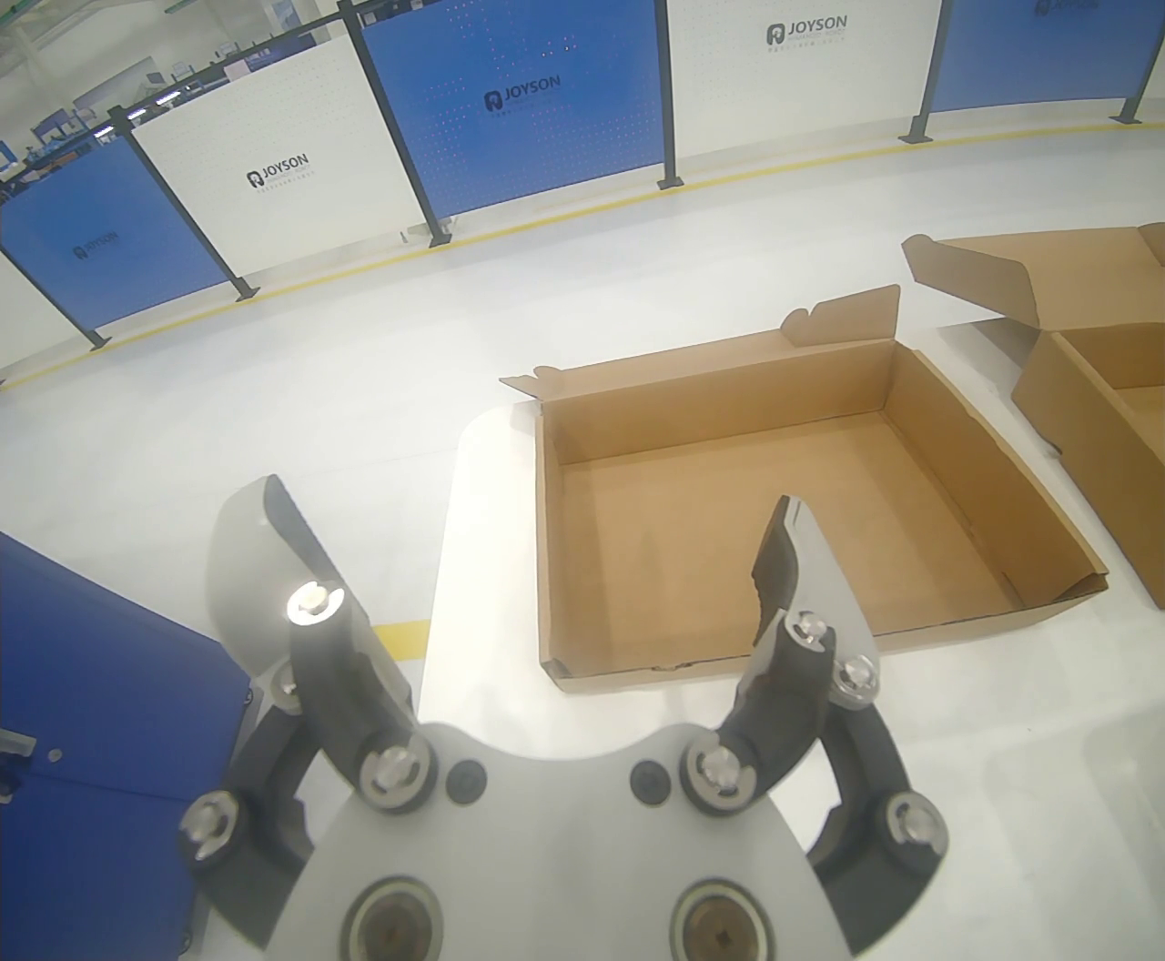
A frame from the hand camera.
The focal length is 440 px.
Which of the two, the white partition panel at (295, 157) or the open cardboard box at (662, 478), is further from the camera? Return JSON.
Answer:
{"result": "white partition panel"}
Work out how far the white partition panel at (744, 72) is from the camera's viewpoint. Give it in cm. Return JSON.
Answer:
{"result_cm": 213.3}
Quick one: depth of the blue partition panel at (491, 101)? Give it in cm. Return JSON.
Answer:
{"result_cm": 221.7}
